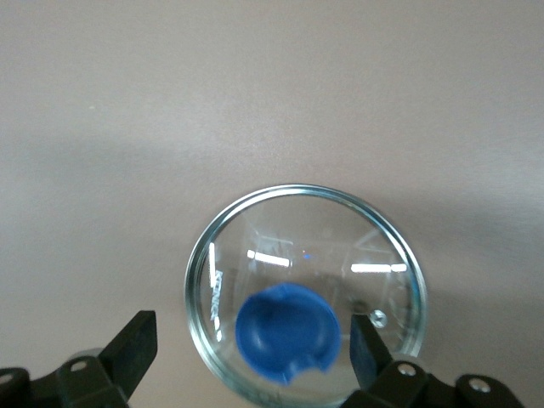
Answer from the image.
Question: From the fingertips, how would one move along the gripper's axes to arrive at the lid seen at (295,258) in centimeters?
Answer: 2.5 cm right, 1.8 cm up, 7.9 cm forward

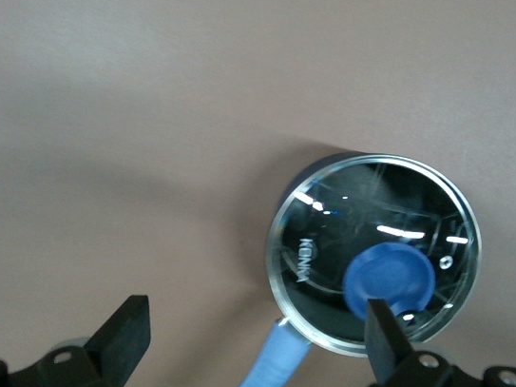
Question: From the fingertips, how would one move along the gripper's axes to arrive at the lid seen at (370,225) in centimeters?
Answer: 8.6 cm right, 1.0 cm up, 15.1 cm forward

